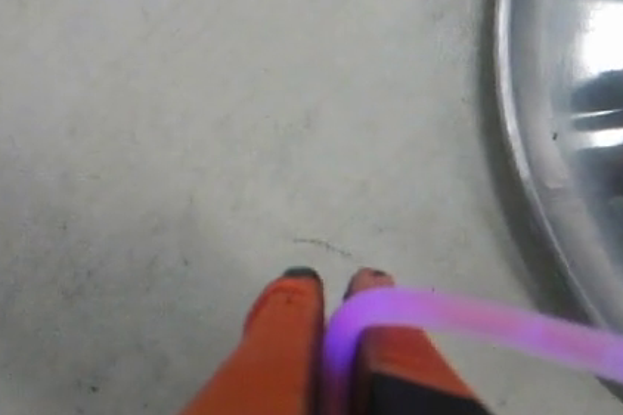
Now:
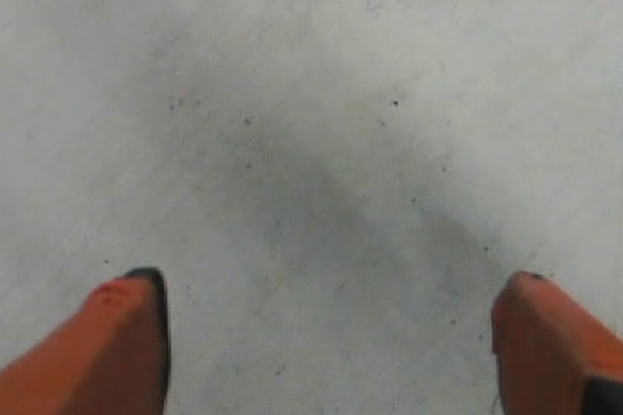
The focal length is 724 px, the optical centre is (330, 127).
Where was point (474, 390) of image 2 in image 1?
out of view
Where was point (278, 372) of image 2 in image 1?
out of view
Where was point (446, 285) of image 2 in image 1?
out of view
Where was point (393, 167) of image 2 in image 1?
out of view
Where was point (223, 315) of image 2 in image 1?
out of view
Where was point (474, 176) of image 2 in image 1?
out of view
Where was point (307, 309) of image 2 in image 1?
out of view
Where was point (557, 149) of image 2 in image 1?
out of view
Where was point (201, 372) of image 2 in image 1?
out of view
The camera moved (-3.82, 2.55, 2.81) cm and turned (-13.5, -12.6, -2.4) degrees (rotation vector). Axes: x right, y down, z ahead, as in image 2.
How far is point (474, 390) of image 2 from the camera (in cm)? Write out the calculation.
Same point in image 1: out of view, so can't triangulate
Estimated depth ~ 20.7 cm
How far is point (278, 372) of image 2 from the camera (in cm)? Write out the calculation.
Same point in image 1: out of view, so can't triangulate
Estimated depth ~ 22.7 cm
